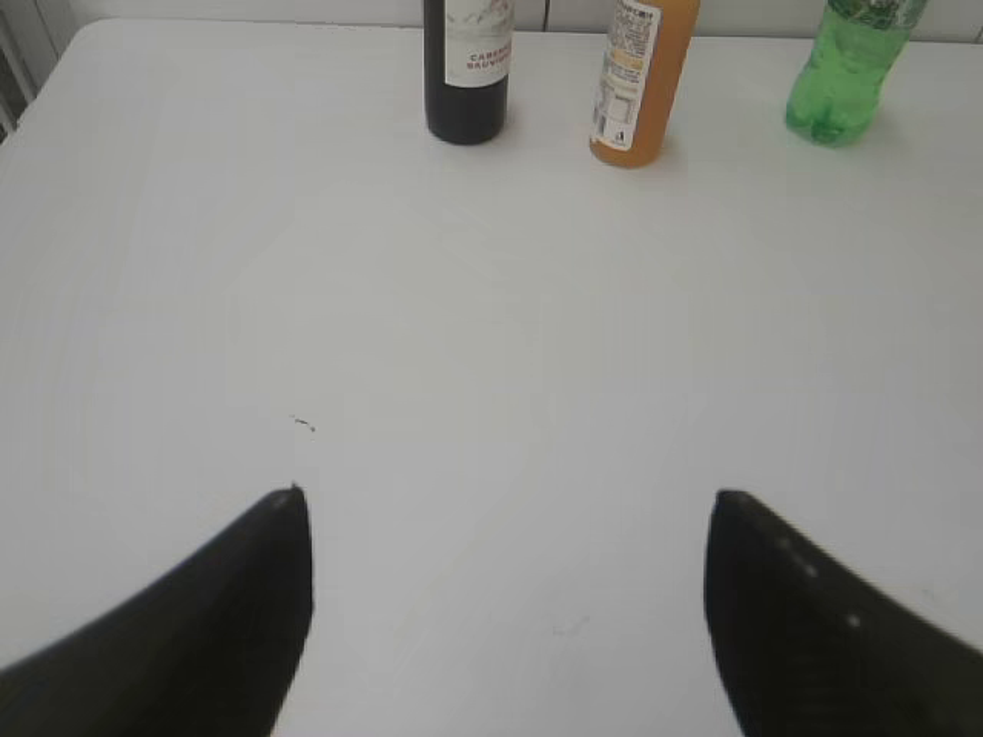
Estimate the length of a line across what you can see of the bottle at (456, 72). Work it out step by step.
Actual size: about 5.5 cm
Endpoints: (424, 72), (507, 72)
Size in the image = 507 - 424 = 83 px
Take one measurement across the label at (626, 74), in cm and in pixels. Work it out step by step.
Actual size: about 2.8 cm
Endpoints: (603, 69), (645, 79)
Size in the image = sqrt((645 - 603)^2 + (79 - 69)^2) = 43 px
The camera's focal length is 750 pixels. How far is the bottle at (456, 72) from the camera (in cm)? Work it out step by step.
Distance = focal length * actual size / size in the image = 750 * 5.5 / 83 = 49.7 cm
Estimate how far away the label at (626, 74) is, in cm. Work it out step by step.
Distance = focal length * actual size / size in the image = 750 * 2.8 / 43 = 48.8 cm
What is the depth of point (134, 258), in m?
0.440
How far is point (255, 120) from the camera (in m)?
0.533
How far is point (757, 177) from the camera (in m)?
0.535
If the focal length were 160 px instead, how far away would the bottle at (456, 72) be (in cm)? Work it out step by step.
Distance = focal length * actual size / size in the image = 160 * 5.5 / 83 = 10.6 cm
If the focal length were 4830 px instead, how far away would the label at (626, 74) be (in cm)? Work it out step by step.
Distance = focal length * actual size / size in the image = 4830 * 2.8 / 43 = 314.5 cm
